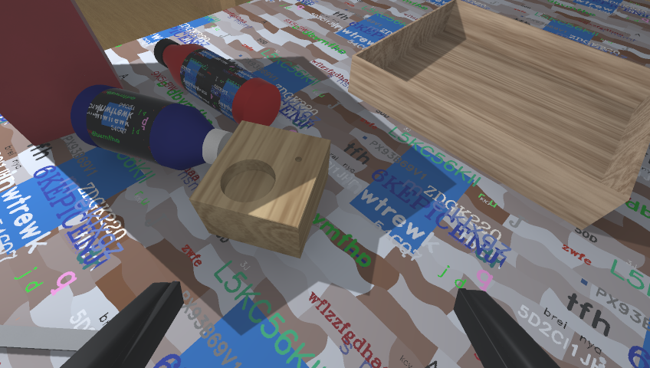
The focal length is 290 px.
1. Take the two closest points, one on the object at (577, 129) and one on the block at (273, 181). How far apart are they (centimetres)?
11.1
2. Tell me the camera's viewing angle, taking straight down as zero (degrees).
37
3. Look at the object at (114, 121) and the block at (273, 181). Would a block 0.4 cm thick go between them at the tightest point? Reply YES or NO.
YES
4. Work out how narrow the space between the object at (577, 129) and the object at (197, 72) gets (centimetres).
8.7
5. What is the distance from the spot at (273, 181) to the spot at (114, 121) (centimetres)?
13.5
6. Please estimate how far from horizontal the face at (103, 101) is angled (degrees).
13
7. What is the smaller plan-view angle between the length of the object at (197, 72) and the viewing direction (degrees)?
55
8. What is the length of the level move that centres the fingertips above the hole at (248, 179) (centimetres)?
10.6
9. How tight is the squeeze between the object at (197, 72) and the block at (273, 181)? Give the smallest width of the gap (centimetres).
2.4
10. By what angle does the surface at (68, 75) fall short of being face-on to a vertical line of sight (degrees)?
90
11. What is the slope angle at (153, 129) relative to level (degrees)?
36
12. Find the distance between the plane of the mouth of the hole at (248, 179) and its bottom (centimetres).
1.3
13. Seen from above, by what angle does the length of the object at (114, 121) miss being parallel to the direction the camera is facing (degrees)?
76
